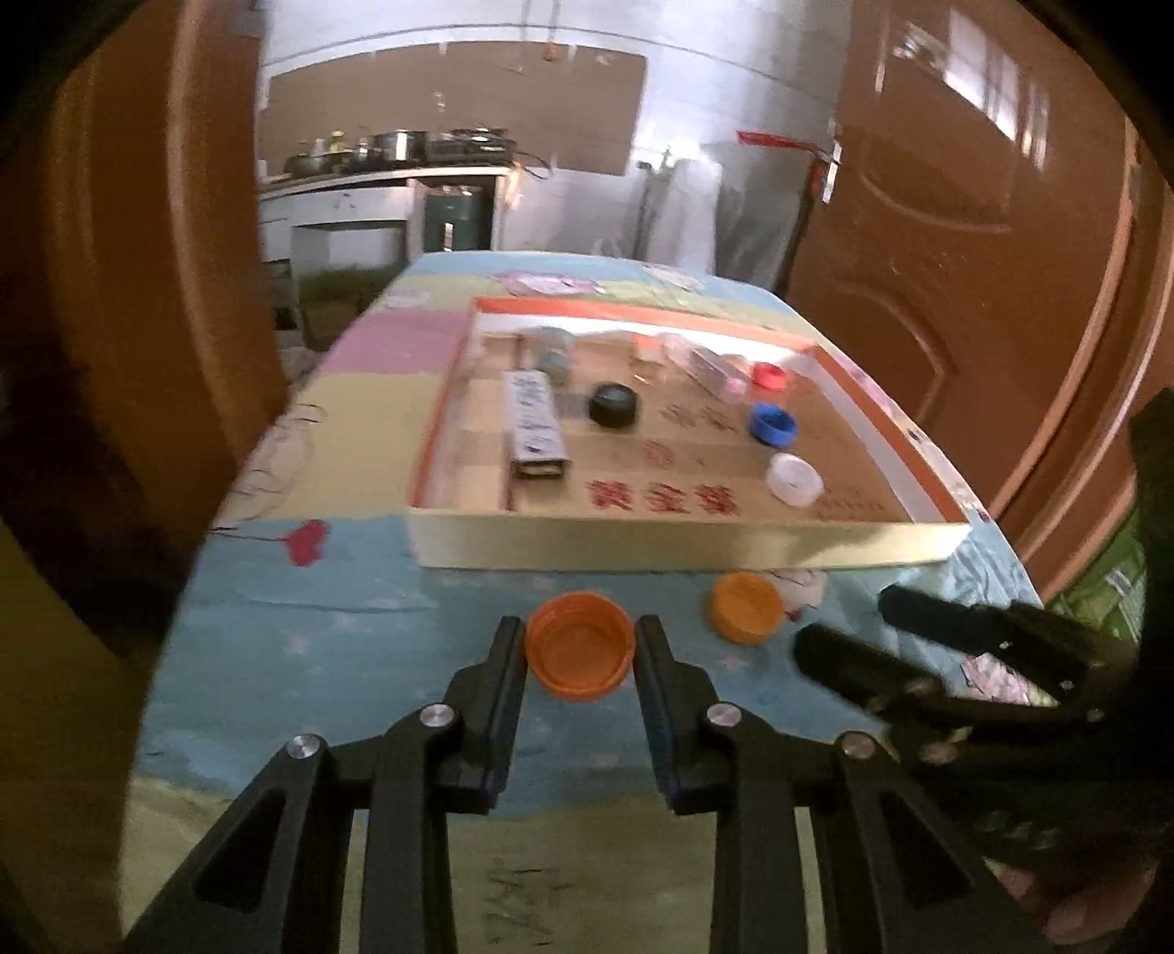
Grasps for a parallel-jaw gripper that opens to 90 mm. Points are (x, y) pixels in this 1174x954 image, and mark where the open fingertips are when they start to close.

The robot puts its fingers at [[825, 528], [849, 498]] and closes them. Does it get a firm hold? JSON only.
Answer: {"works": false, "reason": "misses"}

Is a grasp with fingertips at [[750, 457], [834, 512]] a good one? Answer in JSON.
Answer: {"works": true}

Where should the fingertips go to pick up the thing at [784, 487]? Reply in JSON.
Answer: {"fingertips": [[752, 462], [829, 510]]}

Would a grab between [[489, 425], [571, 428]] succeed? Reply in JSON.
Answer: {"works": true}

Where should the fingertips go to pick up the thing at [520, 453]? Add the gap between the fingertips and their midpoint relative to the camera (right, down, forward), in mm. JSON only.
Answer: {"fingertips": [[487, 428], [572, 425]], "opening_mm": 46, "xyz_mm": [-28, -46, 237]}

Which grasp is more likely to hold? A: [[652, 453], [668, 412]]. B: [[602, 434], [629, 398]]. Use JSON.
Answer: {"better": "B", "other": "misses"}

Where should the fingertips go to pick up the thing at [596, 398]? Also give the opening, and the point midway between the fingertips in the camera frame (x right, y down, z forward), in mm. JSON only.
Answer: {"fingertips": [[569, 404], [654, 423]], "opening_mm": 50, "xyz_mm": [17, -57, 256]}

